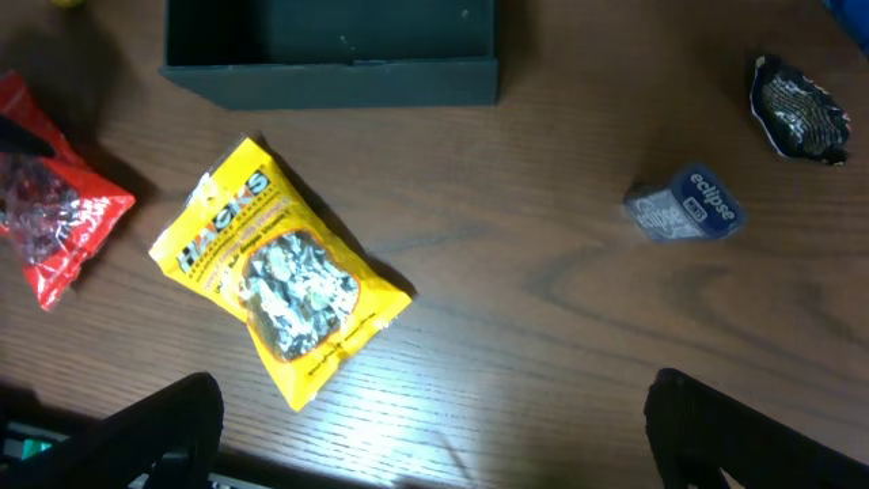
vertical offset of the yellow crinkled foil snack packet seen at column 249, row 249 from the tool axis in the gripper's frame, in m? 0.056 down
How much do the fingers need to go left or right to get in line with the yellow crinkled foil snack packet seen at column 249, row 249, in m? 0.123 to the left
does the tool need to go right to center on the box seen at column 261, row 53 No.
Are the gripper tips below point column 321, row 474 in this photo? No.
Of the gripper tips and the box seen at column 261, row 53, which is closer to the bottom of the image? The gripper tips.
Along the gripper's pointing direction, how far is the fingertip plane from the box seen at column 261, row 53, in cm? 28.3
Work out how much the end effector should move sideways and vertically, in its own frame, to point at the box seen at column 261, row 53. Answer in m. 0.128 to the left / 0.063 up
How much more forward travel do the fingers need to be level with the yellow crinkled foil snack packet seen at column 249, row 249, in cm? 19.5
